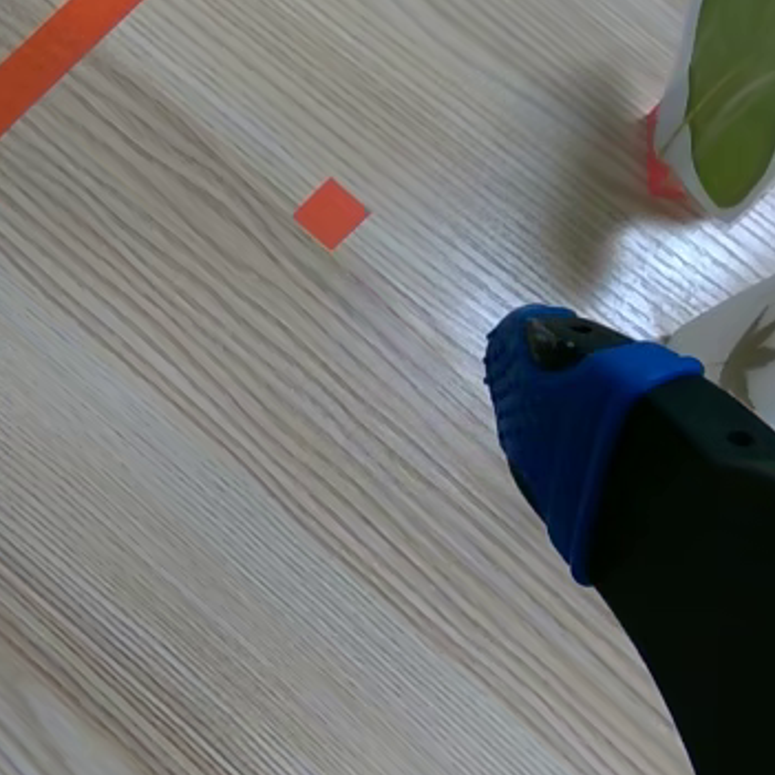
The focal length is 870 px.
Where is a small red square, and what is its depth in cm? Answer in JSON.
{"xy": [330, 213], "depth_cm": 31.2}
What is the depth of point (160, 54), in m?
0.32
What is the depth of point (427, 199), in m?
0.32
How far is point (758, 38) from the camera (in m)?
0.24
